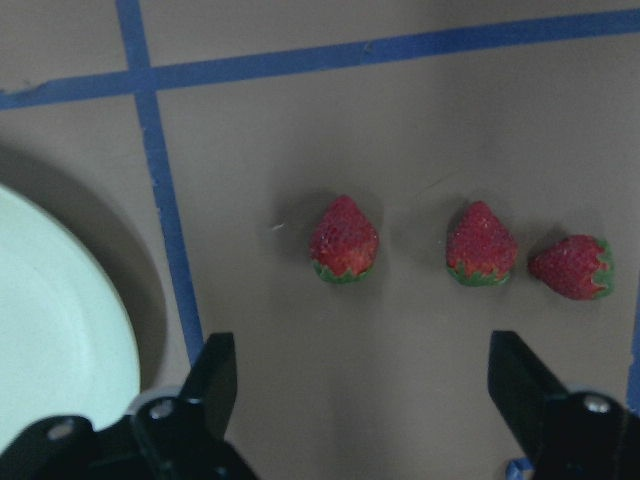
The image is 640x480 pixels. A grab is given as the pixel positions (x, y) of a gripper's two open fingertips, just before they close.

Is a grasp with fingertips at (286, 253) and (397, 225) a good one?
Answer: Yes

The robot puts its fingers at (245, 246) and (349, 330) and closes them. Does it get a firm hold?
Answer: No

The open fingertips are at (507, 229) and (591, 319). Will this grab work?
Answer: No

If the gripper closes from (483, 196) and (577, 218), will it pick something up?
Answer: No

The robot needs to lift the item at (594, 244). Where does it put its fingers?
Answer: [[529, 301], [599, 211]]

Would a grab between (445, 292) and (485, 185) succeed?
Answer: Yes

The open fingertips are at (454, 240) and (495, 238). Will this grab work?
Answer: No

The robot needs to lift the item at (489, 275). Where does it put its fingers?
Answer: [[430, 286], [512, 199]]

